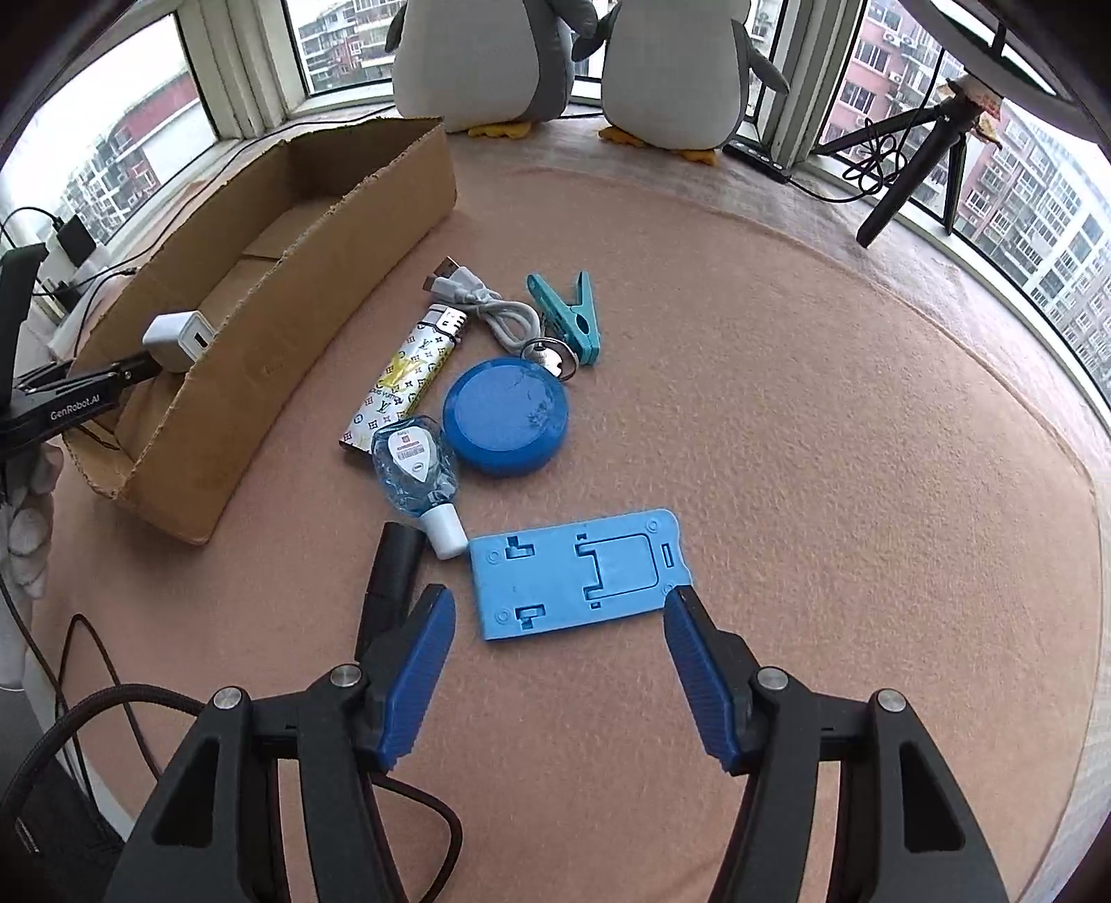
Looking through the camera, the patterned lighter is about 164 mm away.
A gripper closing on the small sanitizer bottle needs an opening of about 24 mm.
